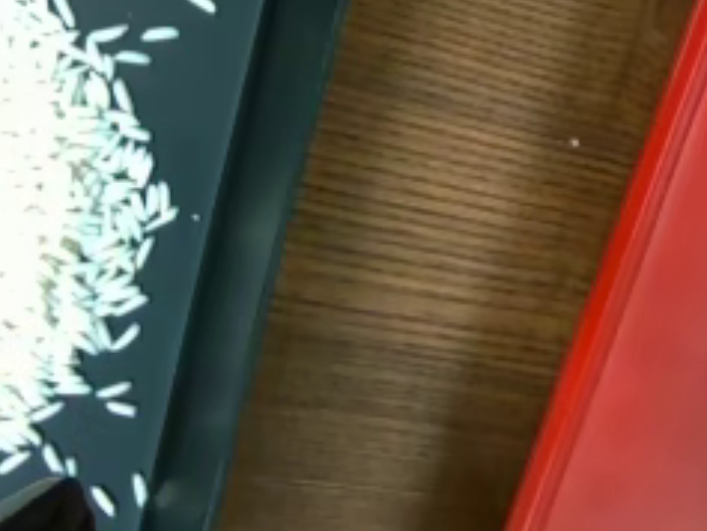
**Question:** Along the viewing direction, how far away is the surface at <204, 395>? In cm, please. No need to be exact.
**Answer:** It's roughly 19 cm from the lens.

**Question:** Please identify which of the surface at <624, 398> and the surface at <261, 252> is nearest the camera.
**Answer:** The surface at <261, 252> is closer.

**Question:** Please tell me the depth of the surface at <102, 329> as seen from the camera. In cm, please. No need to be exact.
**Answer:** Its depth is about 20 cm.

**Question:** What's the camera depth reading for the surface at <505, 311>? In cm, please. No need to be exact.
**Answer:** Close to 21 cm.

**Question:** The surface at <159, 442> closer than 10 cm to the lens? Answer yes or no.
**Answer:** No.

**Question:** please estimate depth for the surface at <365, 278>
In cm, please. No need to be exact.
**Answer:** Estimated at 21 cm.

